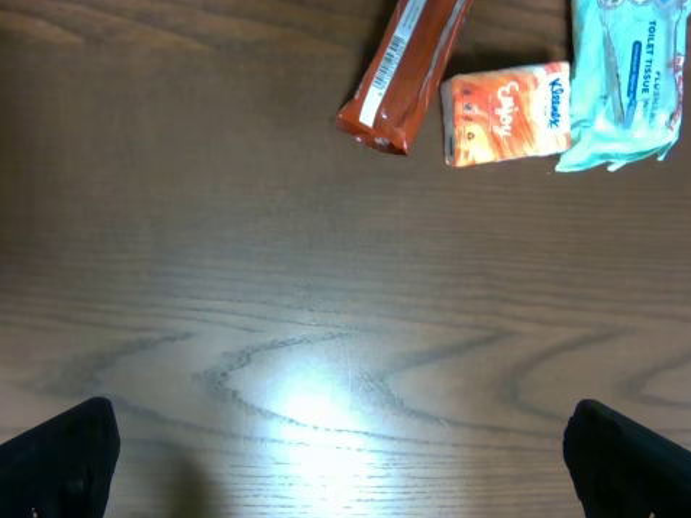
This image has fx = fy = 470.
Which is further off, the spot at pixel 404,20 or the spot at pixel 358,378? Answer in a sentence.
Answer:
Of the spot at pixel 404,20 and the spot at pixel 358,378, the more remote from the camera is the spot at pixel 358,378.
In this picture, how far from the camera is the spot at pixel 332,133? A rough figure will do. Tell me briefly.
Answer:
The spot at pixel 332,133 sits 30 centimetres from the camera.
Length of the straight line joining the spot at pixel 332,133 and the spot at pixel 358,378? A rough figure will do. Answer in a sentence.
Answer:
A straight line from the spot at pixel 332,133 to the spot at pixel 358,378 would be 17 centimetres long.
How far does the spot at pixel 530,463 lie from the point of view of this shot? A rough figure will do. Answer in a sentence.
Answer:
From where the picture was taken, the spot at pixel 530,463 is about 35 centimetres away.
